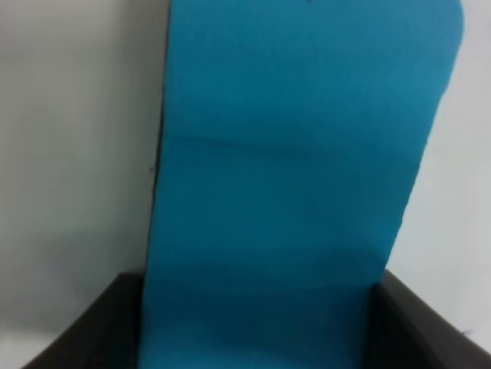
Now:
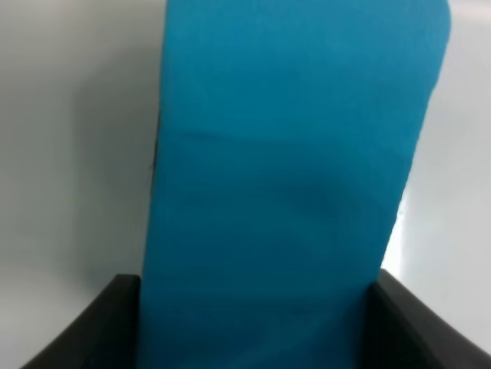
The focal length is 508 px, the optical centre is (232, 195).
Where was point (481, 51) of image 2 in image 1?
out of view
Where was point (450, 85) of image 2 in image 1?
out of view
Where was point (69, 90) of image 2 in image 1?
out of view
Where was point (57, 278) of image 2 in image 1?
out of view
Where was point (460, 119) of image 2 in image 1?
out of view
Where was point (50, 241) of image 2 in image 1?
out of view
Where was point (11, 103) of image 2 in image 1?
out of view
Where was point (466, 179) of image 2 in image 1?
out of view
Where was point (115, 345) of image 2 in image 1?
on the gripper
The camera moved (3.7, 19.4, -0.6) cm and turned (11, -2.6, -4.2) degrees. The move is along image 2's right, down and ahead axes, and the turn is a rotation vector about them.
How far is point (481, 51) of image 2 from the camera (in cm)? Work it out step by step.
Match in image 1: out of view, so can't triangulate
Estimated depth ~ 14.8 cm
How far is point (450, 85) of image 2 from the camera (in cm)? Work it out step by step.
Match in image 1: out of view, so can't triangulate
Estimated depth ~ 15.0 cm
